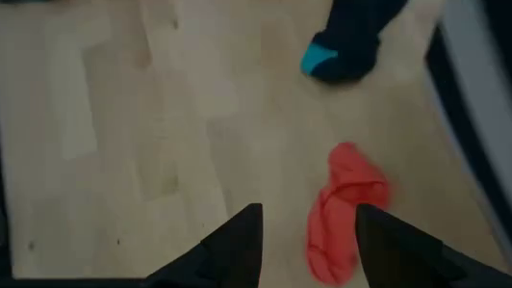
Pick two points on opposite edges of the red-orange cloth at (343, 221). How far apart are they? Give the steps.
Physical size: about 12.3 cm
Edges: (323, 281), (365, 159)
Size in pixels = sqrt((365 - 323)^2 + (281 - 159)^2) = 129 px
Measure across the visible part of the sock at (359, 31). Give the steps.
Physical size: about 6.1 cm
Edges: (329, 17), (379, 41)
Size in pixels = sqrt((379 - 329)^2 + (41 - 17)^2) = 55 px
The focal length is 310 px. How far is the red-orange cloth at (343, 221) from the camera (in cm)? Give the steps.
Distance from the camera = focal length * physical size / size in pixels = 310 * 12.3 / 129 = 29.6 cm
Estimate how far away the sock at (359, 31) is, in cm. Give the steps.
Distance from the camera = focal length * physical size / size in pixels = 310 * 6.1 / 55 = 34.4 cm
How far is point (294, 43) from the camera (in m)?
0.354
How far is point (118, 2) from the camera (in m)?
0.391
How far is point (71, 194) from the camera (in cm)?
34.6
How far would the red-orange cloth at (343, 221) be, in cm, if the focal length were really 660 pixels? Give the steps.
Distance from the camera = focal length * physical size / size in pixels = 660 * 12.3 / 129 = 62.9 cm
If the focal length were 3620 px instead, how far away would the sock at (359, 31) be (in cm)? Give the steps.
Distance from the camera = focal length * physical size / size in pixels = 3620 * 6.1 / 55 = 401.5 cm
